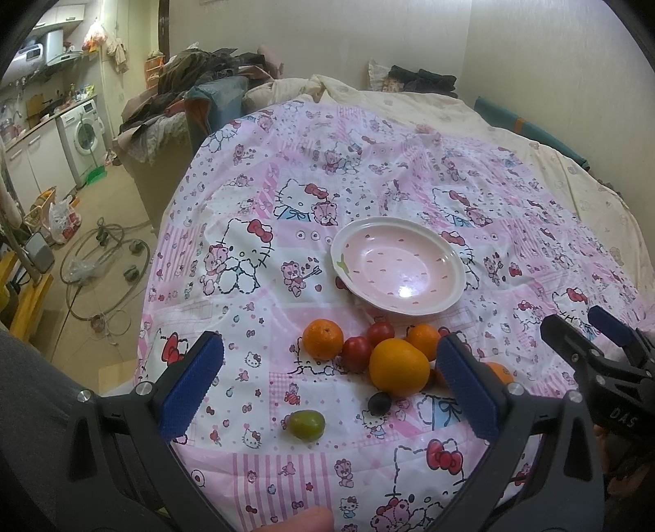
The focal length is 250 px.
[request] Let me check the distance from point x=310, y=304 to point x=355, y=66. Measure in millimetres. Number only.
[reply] 1674
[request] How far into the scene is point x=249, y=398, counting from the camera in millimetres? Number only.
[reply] 204
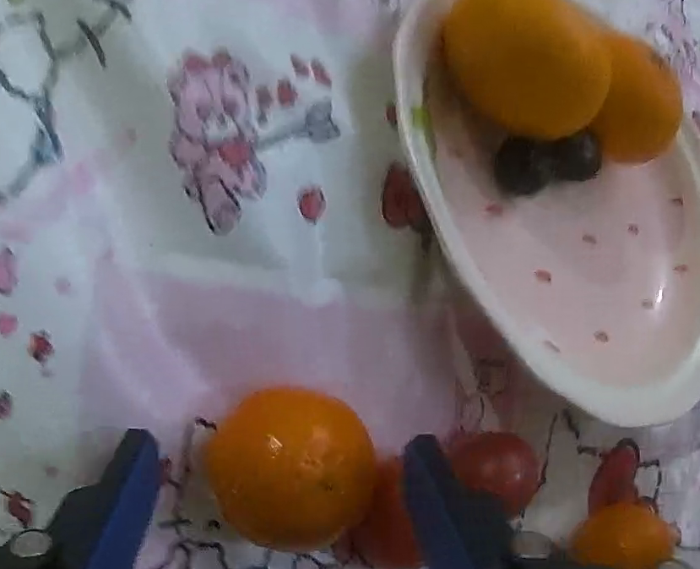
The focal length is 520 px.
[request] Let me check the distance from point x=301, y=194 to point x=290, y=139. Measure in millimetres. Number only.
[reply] 17
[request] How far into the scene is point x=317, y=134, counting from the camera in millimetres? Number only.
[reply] 150
